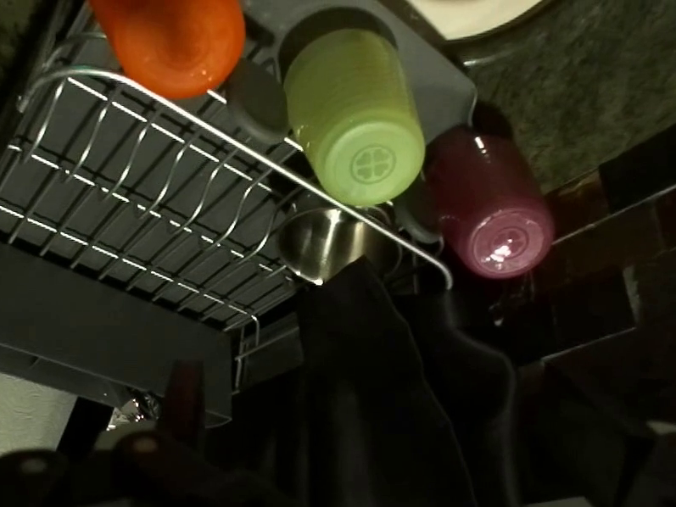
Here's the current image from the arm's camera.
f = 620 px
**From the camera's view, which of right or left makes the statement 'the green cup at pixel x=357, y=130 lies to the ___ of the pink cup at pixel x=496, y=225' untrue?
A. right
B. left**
A

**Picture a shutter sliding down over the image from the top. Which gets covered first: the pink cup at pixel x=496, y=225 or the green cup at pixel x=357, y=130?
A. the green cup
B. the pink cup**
A

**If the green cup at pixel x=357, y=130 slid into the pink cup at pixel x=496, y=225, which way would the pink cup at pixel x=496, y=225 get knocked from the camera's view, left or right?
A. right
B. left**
A

